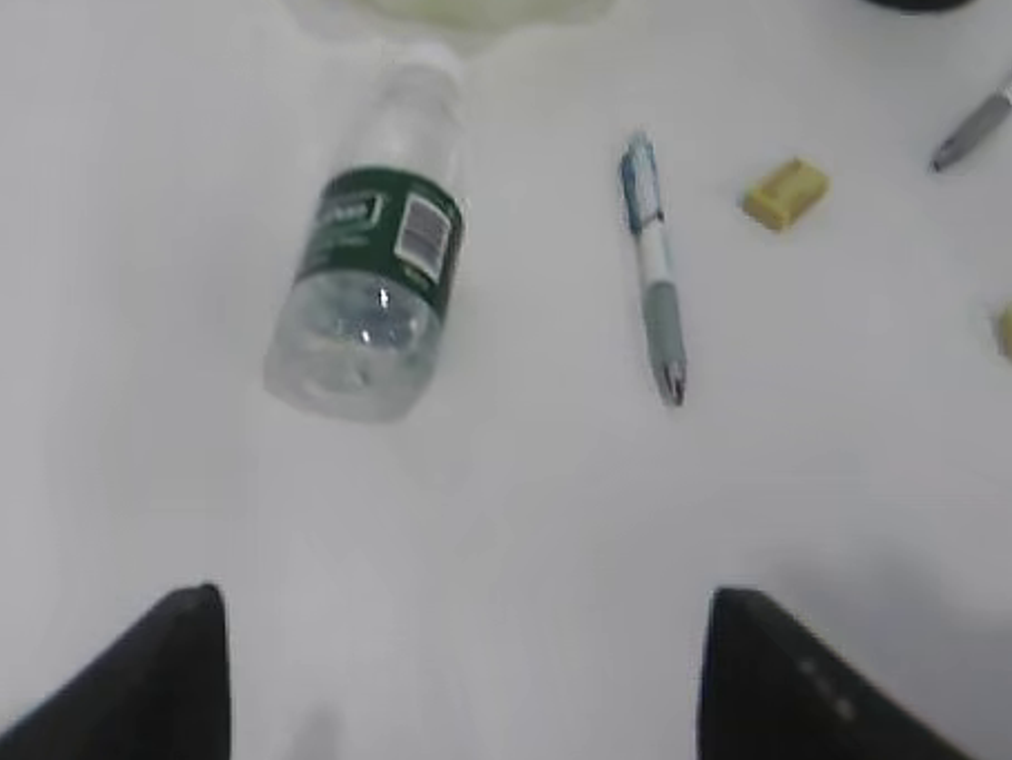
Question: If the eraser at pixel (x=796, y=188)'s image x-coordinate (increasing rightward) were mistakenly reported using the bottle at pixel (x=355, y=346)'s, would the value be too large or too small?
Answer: too small

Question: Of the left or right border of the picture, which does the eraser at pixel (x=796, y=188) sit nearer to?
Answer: right

